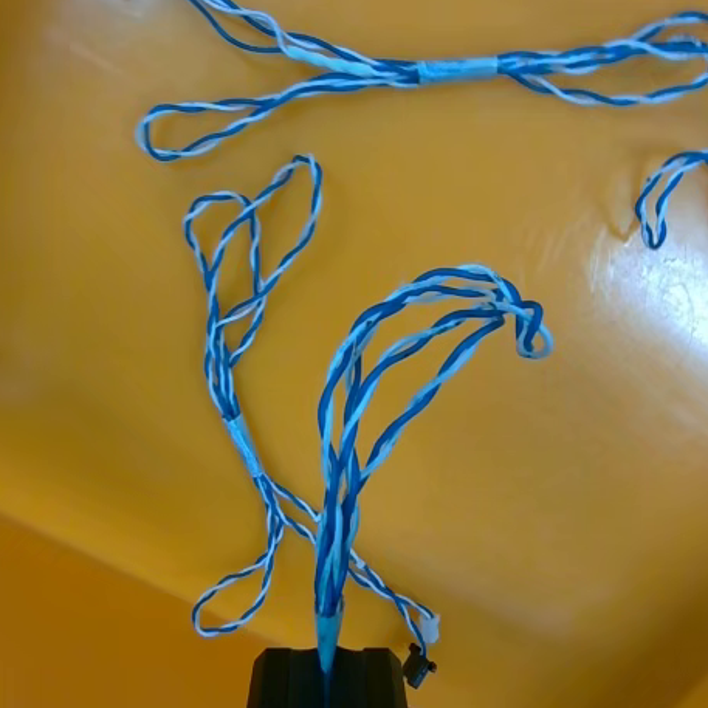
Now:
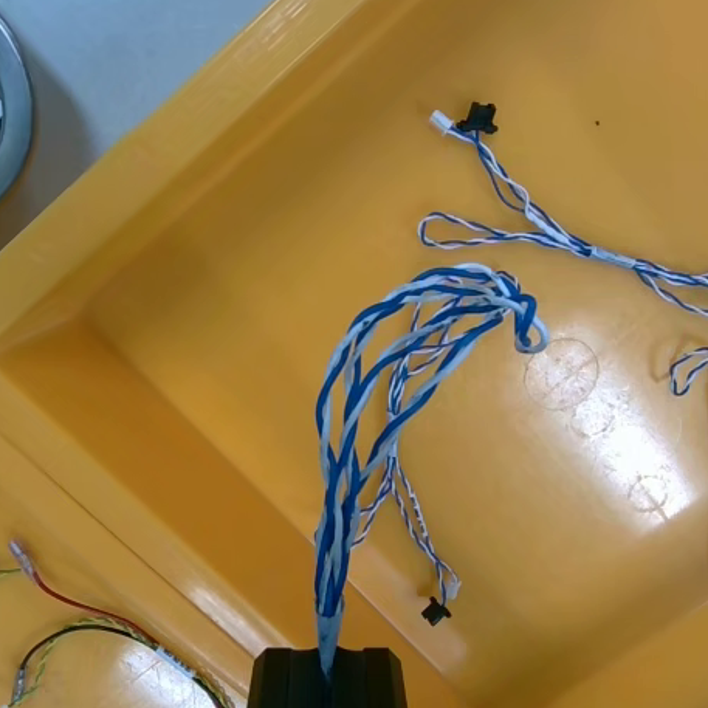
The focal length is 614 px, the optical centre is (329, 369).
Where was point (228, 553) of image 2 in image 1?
[13, 699]
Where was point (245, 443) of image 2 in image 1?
[67, 517]
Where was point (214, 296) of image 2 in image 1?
out of view
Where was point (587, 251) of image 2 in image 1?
[413, 75]
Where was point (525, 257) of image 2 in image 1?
[324, 122]
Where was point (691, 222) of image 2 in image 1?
out of view
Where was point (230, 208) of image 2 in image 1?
out of view
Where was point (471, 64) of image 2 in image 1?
out of view
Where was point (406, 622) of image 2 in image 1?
hidden
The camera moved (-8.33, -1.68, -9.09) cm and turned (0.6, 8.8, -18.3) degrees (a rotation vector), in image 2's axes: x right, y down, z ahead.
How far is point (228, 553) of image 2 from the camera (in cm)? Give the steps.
In image 1: (13, 699)
Lens distortion: small
With the camera's turn undone = (13, 699) rotated by (-0.6, -8.8, 18.3) degrees = (-223, 599)
Disparity in x = -223 − 228 = -451 px
Pixels from centre = -223 − 329 = -552 px
Depth = (focal length × move right − pixels from centre × move ahead) ÷ disparity = (614 × (-8.33) − (-552) × (-9.09)) ÷ (-451) = (-5114.62 − 5017.68) ÷ (-451) = -10132.3 ÷ (-451) = 22.5 cm
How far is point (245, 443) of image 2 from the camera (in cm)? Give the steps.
In image 1: (67, 517)
Lens distortion: small
With the camera's turn undone = (67, 517) rotated by (-0.6, -8.8, 18.3) degrees = (-91, 423)
Disparity in x = -91 − 245 = -336 px
Pixels from centre = -91 − 329 = -420 px
Depth = (focal length × move right − pixels from centre × move ahead) ÷ disparity = (614 × (-8.33) − (-420) × (-9.09)) ÷ (-336) = (-5114.62 − 3817.8) ÷ (-336) = -8932.42 ÷ (-336) = 26.6 cm
